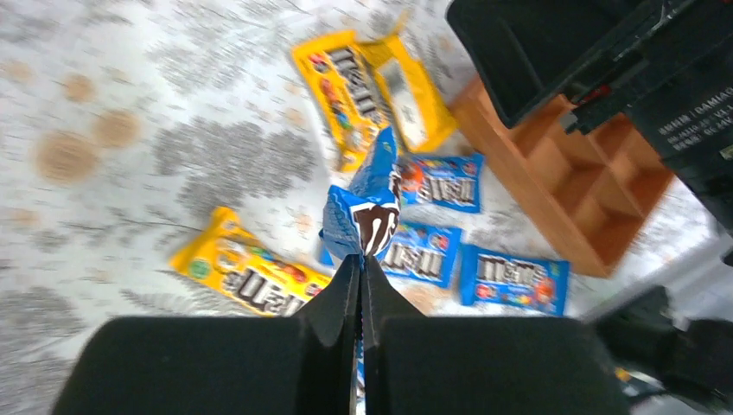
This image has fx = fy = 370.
In this image, the depth of the point at [442, 167] is roughly 0.359m.
The point at [406, 291] is at a depth of 0.375m.
Seen from the camera, the point at [168, 223] lies at a depth of 0.303m.
distance from the point at [544, 18] to the point at [406, 291] is roughly 0.270m
The range from the camera to the point at [648, 246] is 0.500m.
The point at [544, 18] lies at roughly 0.167m from the camera.
